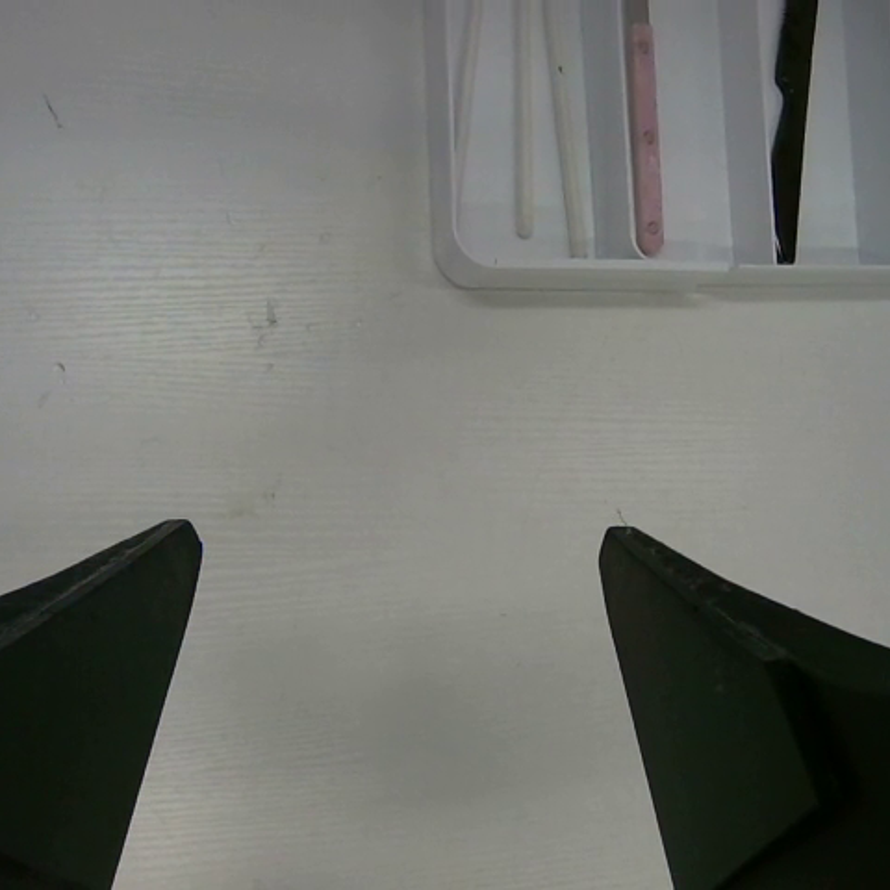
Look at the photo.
The lateral move that lines the hand up with the dark knife at (794,60) is 20 centimetres right.
Seen from the camera, the dark knife at (794,60) lies at a depth of 39 centimetres.
The separation between the fingertips and the white tray at (885,203) measures 40 centimetres.
